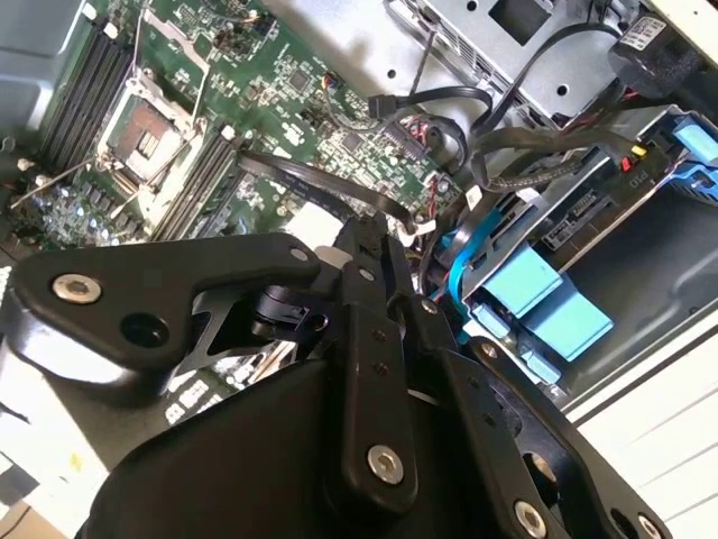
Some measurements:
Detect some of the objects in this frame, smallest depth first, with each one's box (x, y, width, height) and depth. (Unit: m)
- blue plastic latch: [673, 117, 45, 49]; 0.162 m
- black cylindrical component: [609, 13, 93, 86]; 0.171 m
- blue plastic latch: [484, 244, 79, 74]; 0.195 m
- blue plastic latch: [522, 278, 92, 84]; 0.196 m
- blue plastic latch: [522, 349, 39, 35]; 0.200 m
- blue plastic latch: [472, 304, 38, 35]; 0.202 m
- blue cable: [448, 209, 53, 110]; 0.241 m
- black cable: [470, 24, 150, 113]; 0.242 m
- black cable: [417, 220, 32, 75]; 0.266 m
- black cable: [368, 86, 125, 35]; 0.293 m
- black cable: [417, 115, 53, 60]; 0.305 m
- green motherboard: [12, 0, 446, 249]; 0.348 m

